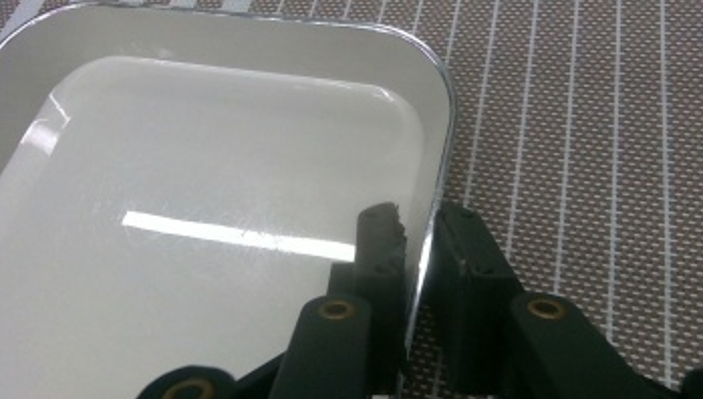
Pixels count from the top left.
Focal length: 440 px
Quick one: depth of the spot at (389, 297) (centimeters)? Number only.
7.3
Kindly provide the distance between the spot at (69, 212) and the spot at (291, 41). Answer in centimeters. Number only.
8.3
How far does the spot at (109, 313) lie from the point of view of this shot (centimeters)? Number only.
12.8
